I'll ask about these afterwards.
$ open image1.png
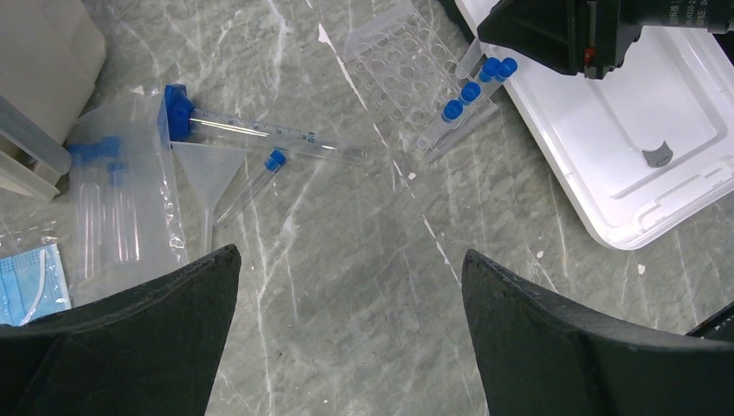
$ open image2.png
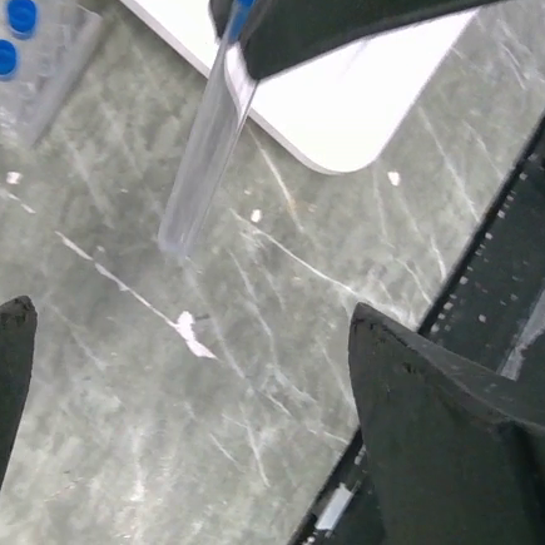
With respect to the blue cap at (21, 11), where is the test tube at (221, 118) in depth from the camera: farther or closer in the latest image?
closer

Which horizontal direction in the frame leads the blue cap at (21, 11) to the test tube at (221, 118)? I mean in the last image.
right

